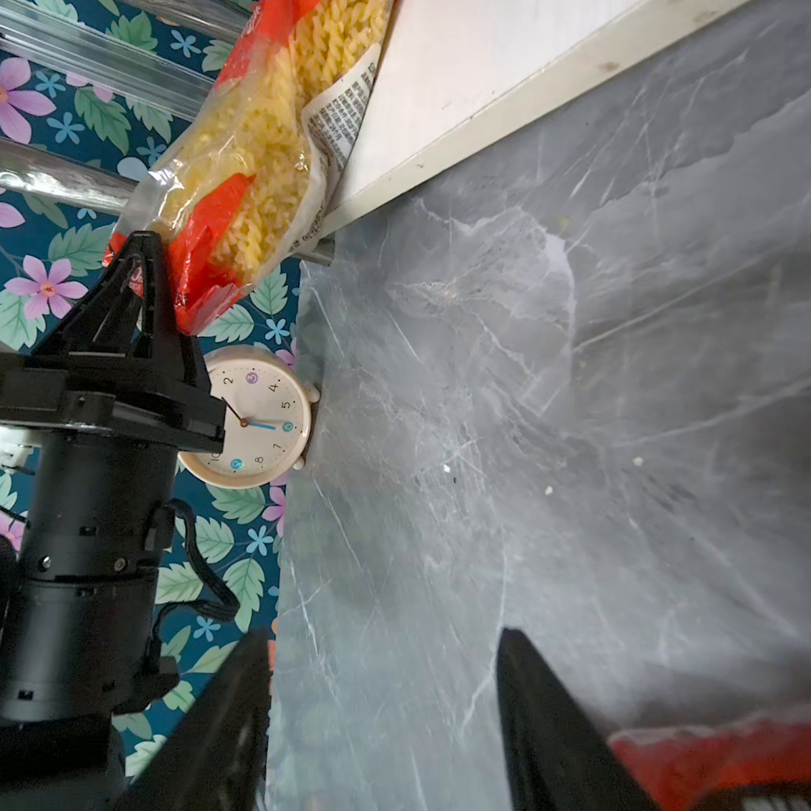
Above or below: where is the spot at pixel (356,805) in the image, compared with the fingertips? Below
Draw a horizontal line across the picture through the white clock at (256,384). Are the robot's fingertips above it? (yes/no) No
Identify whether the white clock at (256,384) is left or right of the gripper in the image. left
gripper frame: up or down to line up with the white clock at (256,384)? Down
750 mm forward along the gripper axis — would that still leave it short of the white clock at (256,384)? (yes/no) No
